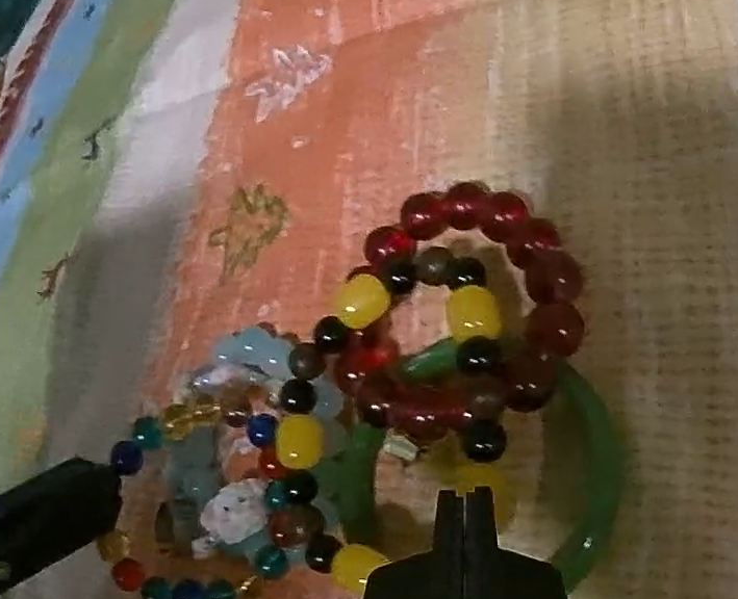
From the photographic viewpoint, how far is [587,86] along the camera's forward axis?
168mm

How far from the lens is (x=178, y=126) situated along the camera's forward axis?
0.934 feet

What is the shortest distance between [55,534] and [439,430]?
0.103m

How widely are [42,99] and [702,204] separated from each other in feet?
1.561

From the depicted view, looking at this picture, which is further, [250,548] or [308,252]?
[308,252]

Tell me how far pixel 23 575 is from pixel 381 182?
15.3 centimetres

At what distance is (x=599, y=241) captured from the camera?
0.151 meters

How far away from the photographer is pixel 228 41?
288 mm

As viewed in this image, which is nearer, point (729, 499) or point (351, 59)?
point (729, 499)

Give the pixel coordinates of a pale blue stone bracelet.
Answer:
[257, 343]

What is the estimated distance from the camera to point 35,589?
0.236 m

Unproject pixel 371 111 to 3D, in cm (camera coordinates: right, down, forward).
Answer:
(-0.1, -6.4, 21.3)

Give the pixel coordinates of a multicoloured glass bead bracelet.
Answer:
(184, 597)

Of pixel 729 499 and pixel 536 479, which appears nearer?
pixel 729 499

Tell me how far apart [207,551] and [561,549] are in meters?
0.106

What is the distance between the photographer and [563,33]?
180mm

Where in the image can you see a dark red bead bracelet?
[537,263]

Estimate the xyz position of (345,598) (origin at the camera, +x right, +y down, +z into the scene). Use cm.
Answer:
(-0.8, 7.8, 15.7)

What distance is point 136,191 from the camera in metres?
0.285

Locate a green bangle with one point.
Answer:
(607, 482)

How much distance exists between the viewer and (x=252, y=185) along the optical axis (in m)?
0.235

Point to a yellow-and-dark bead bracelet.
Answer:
(361, 306)
